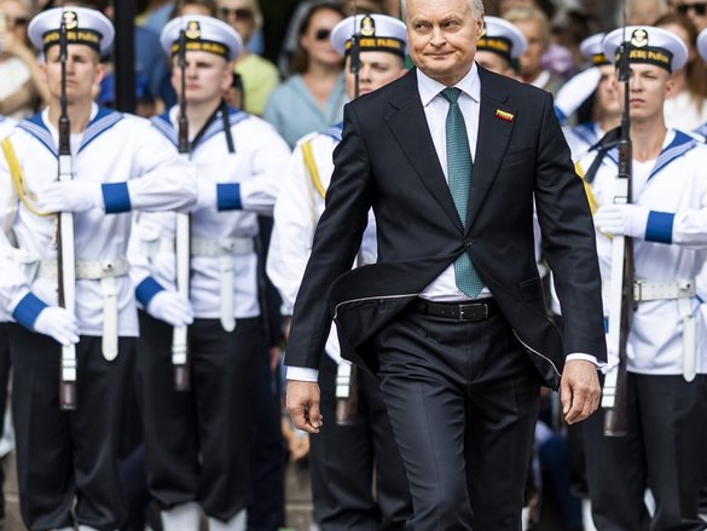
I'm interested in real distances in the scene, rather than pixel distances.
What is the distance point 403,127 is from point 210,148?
21.7 ft

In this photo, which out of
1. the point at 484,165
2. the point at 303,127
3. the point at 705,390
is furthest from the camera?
the point at 303,127

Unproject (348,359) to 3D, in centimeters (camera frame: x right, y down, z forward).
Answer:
(-1, 27, 1466)

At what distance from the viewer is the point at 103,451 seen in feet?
61.4

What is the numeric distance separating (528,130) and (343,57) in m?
8.00

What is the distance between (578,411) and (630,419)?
188 inches

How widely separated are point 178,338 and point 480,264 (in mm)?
6399

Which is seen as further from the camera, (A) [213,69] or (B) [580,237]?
(A) [213,69]

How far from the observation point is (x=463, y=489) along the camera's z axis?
552 inches

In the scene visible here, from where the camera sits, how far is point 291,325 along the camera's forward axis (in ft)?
47.6

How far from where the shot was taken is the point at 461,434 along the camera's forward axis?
46.5ft

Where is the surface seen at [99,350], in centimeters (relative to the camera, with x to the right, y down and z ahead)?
(-93, 31, 1875)

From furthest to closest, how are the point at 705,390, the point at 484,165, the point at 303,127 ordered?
the point at 303,127, the point at 705,390, the point at 484,165

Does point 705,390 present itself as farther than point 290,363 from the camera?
Yes

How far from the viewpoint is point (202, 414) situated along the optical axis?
2075cm

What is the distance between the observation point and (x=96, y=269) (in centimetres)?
1884

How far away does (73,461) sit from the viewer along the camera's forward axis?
18993 millimetres

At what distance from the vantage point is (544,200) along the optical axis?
47.0 feet

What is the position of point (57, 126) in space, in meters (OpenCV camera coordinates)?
(-1.09, -0.51, 18.92)

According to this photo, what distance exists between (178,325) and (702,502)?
2.19 meters

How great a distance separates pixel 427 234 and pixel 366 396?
5.06 m

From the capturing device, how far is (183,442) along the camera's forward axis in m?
20.8

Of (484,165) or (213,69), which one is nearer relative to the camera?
(484,165)
